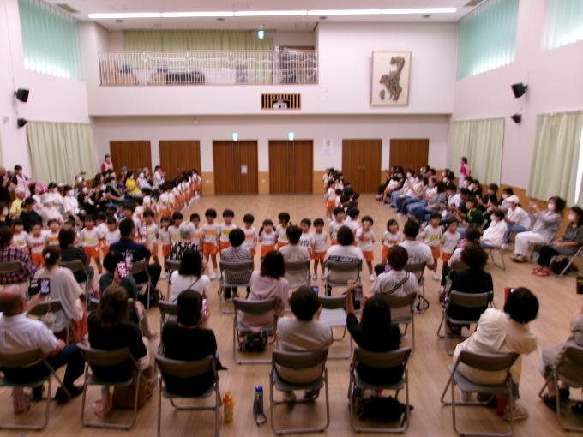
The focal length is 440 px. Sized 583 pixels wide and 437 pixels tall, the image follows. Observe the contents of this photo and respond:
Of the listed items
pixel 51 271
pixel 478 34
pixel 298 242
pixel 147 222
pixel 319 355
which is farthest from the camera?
pixel 478 34

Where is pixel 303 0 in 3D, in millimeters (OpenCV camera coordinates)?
(326, -6150, 12352)

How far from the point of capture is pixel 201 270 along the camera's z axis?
4281 millimetres

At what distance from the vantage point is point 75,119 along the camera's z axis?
14.1m

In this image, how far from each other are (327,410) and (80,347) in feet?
6.30

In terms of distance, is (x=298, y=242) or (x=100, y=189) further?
(x=100, y=189)

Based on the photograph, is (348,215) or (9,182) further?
(9,182)

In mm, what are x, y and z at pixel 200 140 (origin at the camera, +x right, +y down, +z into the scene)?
(-3376, -2901, 16203)

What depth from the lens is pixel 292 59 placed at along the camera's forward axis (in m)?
15.0

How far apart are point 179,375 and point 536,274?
20.8ft

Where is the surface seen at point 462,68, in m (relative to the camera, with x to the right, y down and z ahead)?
(5.73, -5.01, 14.68)

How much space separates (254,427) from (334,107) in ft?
42.9

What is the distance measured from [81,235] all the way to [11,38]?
685cm

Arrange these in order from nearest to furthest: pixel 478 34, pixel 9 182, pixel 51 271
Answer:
pixel 51 271 → pixel 9 182 → pixel 478 34

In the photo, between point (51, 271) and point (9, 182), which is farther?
point (9, 182)

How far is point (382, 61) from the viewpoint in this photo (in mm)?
14820

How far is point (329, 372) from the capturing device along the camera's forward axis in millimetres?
4250

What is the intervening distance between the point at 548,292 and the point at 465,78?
9.73 metres

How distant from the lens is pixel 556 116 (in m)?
8.81

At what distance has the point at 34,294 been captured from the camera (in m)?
4.32

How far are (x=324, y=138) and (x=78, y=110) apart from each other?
8.43 m

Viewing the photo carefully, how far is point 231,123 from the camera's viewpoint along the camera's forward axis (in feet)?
52.7

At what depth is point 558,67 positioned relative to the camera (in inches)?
349
